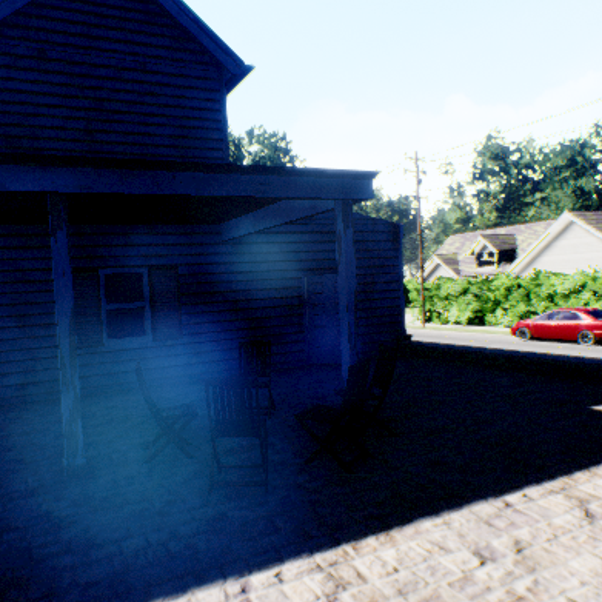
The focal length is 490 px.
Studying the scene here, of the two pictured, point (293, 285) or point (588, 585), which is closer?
point (588, 585)

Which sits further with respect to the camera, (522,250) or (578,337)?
(522,250)

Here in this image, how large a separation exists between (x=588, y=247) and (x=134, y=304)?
37.7 m

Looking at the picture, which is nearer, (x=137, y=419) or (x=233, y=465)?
(x=233, y=465)

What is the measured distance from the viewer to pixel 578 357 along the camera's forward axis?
399 inches

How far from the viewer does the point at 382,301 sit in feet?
45.0

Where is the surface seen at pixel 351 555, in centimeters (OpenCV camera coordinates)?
(34, 185, 367)

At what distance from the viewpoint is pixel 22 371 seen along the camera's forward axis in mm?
8952

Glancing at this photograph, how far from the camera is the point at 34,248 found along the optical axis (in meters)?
9.08

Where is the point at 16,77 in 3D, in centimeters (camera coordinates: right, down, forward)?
(-559, -437, 891)

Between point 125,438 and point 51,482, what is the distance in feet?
5.25

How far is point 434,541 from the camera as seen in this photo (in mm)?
3900

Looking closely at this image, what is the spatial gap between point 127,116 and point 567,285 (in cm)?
2688

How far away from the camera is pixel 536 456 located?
18.8ft

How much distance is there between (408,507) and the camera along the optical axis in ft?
14.7

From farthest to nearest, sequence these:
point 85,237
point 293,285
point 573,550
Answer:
point 293,285
point 85,237
point 573,550

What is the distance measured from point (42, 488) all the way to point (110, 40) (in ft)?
29.9

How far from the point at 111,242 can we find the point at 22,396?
3574 millimetres

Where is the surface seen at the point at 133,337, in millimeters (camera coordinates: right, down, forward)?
(-3656, 795, 10162)

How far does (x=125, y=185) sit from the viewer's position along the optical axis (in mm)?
5211

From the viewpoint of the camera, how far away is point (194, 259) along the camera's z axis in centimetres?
1087

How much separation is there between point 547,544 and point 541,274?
2981 centimetres

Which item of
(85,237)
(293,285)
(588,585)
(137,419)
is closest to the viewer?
(588,585)
